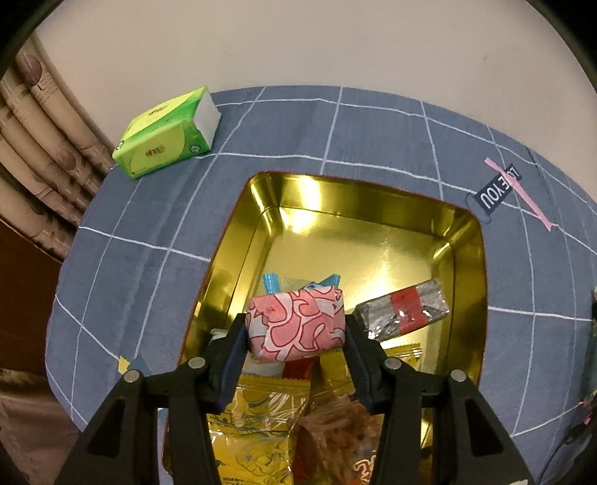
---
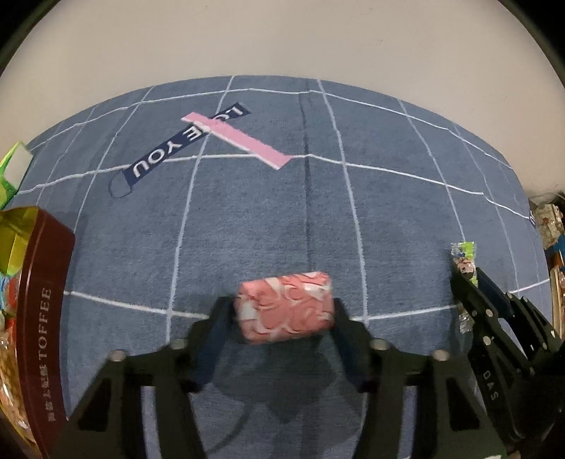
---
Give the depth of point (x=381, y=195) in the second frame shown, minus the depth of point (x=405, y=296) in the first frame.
0.036 meters
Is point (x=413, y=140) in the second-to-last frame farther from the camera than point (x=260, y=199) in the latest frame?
Yes
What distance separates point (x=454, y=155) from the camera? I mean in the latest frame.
0.204 meters
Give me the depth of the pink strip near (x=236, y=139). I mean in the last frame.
0.175 meters
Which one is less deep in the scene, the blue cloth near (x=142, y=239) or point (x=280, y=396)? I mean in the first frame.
Point (x=280, y=396)
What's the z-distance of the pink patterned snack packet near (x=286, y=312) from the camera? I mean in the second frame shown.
0.102 meters
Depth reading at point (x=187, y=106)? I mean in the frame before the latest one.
0.206 meters
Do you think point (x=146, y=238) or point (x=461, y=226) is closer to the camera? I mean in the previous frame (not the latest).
Point (x=461, y=226)
